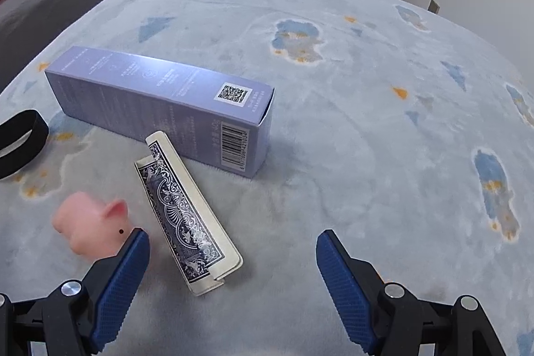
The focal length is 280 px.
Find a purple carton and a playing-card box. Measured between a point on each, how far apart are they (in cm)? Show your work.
Purple carton: at (160, 103), depth ≈ 13.8 cm
Playing-card box: at (185, 216), depth ≈ 12.8 cm
Gap in the image plane ≈ 5.7 cm
Depth gap = 13.8 - 12.8 = 1.0 cm
Total distance = √(gap in the image plane² + depth gap²) = √(5.7² + 1.0²) = 5.8 cm
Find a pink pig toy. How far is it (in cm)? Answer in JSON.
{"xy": [93, 225], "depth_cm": 11.0}
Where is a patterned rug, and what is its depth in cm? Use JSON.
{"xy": [371, 83], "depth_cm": 21.6}
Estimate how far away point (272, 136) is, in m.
0.178
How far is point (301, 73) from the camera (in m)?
0.217
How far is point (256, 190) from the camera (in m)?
0.155
